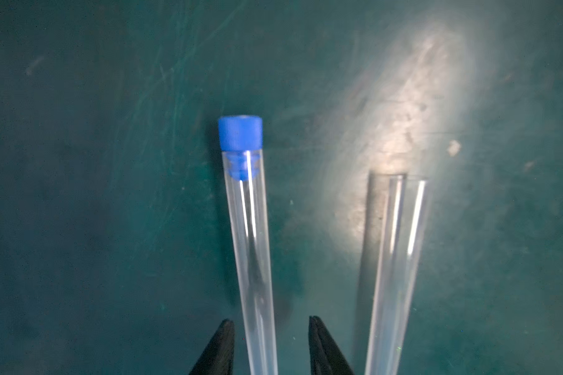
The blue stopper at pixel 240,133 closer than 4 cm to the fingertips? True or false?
false

